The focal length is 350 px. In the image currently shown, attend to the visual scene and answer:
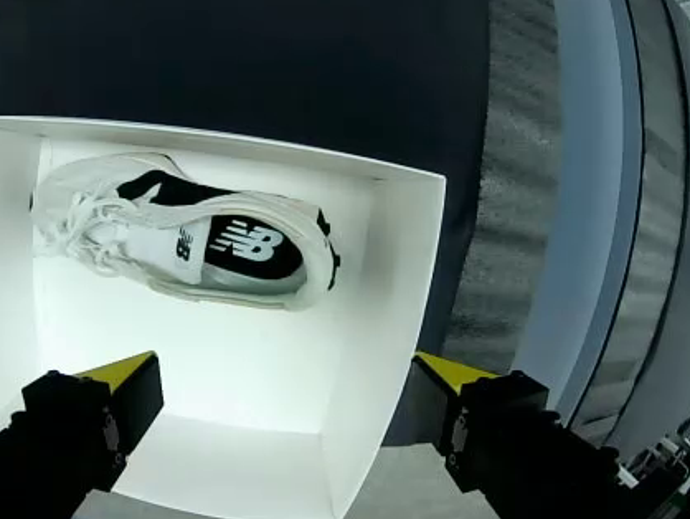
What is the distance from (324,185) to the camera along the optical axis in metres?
0.324

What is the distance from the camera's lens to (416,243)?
22.9 centimetres

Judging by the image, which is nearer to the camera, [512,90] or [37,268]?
[37,268]

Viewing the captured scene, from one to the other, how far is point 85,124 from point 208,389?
29.3cm

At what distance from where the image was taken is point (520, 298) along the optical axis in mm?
403

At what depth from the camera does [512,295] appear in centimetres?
39.8

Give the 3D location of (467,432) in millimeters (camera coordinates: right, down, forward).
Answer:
(32, 43, 76)

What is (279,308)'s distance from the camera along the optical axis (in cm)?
25.3

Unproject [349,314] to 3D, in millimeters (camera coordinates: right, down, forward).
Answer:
(5, 56, 355)

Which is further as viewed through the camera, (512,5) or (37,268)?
(512,5)

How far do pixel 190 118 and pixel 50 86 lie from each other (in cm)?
18.6

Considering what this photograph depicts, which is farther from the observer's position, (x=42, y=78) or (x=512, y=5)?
(x=512, y=5)

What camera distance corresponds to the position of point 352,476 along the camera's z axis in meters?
0.260

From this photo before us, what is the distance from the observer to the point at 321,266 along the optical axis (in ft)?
0.819

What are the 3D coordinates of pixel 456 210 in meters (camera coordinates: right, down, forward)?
(0.120, -0.049, 0.357)

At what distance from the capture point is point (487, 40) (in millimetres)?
327

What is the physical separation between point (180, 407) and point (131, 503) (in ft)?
0.857

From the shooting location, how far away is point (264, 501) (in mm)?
264

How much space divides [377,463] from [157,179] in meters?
0.436

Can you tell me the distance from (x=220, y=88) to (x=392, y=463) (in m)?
0.505

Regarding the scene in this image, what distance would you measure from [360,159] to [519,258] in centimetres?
29.6
